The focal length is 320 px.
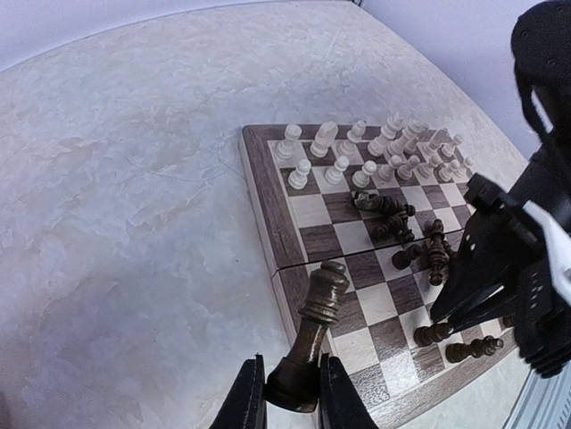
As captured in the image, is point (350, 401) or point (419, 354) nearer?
point (350, 401)

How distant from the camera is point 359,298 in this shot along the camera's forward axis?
0.764 feet

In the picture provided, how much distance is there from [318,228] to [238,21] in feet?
1.27

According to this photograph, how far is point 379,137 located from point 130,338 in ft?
0.94

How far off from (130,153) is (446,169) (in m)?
0.34

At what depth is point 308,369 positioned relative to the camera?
0.09m

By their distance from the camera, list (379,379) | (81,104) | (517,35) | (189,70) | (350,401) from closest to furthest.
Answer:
(350,401)
(517,35)
(379,379)
(81,104)
(189,70)

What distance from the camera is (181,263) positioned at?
0.771 ft

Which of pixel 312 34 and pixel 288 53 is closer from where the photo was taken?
pixel 288 53

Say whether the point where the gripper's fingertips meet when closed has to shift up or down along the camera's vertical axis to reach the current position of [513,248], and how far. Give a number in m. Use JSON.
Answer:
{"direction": "up", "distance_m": 0.031}

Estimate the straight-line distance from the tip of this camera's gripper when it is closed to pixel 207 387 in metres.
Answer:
0.14

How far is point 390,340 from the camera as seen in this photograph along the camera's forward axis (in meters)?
0.22

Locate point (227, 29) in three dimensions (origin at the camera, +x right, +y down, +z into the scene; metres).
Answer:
(-0.091, -0.281, 0.418)

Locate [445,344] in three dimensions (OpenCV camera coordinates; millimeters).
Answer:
(137, 111, 232)

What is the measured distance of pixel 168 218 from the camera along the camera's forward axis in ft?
0.82

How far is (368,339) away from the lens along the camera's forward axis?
0.22m

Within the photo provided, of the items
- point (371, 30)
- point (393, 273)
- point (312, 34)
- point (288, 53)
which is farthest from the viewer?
point (371, 30)

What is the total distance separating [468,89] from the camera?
599 mm

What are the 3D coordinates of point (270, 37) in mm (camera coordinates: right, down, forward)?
(-25, -275, 436)

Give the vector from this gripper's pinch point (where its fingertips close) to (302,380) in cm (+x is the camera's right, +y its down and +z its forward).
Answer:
(0.3, -0.2, -1.0)

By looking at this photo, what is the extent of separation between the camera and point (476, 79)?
0.57m

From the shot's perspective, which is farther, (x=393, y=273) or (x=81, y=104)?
(x=81, y=104)

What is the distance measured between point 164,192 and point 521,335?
0.884 ft

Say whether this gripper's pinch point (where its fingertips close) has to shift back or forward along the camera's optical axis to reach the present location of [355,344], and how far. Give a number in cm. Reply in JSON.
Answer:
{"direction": "forward", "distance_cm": 12.0}

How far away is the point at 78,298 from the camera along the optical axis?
0.20 metres

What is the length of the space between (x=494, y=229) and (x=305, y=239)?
5.49 inches

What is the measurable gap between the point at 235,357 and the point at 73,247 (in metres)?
0.15
